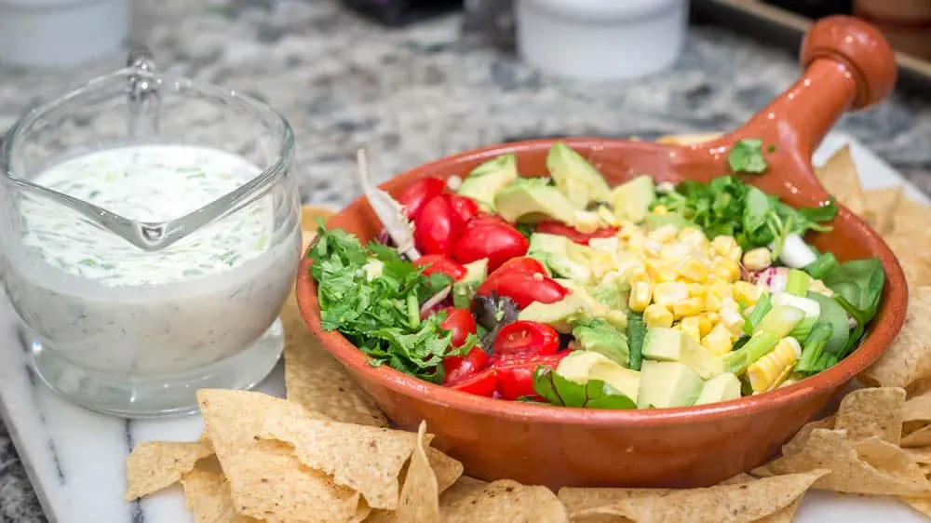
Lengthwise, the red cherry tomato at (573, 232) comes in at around 3 cm.
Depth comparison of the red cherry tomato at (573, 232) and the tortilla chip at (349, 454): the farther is the red cherry tomato.
